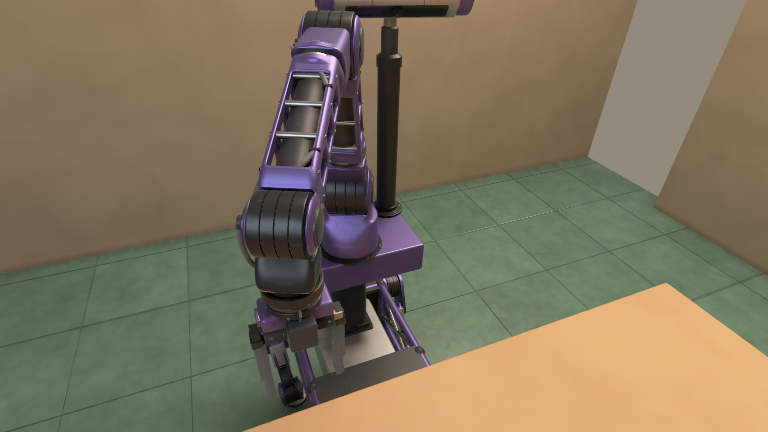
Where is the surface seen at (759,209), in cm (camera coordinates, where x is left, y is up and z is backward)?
(-201.0, 3.5, -225.6)

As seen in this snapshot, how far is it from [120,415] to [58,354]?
48.0cm

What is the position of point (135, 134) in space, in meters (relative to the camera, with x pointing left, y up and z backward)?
(1.225, 0.402, -2.076)

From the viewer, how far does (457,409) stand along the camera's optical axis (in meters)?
0.819

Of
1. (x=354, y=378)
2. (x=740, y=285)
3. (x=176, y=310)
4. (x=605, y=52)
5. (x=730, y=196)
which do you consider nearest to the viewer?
(x=354, y=378)

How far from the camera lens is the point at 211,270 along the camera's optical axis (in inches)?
88.18

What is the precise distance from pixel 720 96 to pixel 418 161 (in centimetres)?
172.3

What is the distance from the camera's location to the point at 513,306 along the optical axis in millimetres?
2063

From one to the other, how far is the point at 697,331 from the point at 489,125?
2096 mm

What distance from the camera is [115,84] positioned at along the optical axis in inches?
76.09

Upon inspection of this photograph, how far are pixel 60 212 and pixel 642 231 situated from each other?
10.728 feet

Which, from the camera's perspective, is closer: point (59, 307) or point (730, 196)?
point (59, 307)

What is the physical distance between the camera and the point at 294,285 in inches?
16.84

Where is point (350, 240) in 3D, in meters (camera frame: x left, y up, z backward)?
(0.076, -0.055, -0.954)

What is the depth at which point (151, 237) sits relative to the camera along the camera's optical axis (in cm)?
239.4

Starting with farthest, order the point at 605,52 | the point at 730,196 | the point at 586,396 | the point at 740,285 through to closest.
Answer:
the point at 605,52 > the point at 730,196 > the point at 740,285 > the point at 586,396

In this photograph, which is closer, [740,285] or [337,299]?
[337,299]

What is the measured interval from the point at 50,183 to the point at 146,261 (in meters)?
0.576

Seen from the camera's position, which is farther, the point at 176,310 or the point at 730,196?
the point at 730,196

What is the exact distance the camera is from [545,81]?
286.7 cm

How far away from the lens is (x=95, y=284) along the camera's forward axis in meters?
2.139

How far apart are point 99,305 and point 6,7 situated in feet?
4.289

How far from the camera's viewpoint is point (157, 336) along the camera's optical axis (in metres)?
1.877
